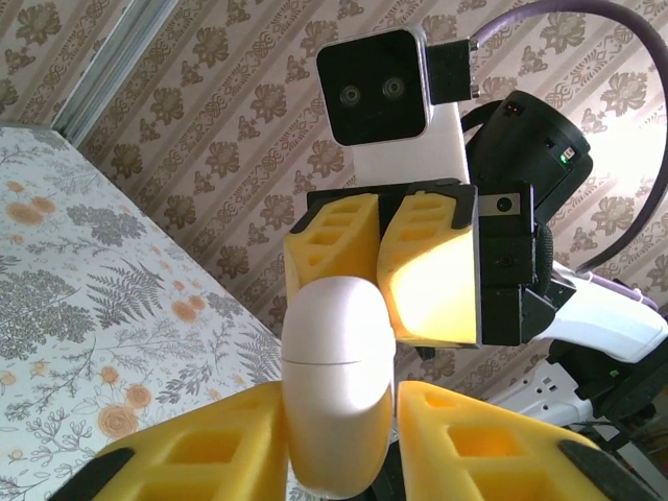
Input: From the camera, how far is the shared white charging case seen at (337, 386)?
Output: Approx. 0.076 meters.
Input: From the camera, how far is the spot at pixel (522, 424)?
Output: Approx. 0.066 meters.
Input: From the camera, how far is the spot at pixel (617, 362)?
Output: Approx. 0.415 meters.
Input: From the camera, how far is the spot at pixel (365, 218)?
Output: Approx. 0.138 meters.
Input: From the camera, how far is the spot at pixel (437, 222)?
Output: Approx. 0.124 meters.
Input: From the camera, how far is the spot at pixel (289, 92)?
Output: Approx. 0.711 meters.
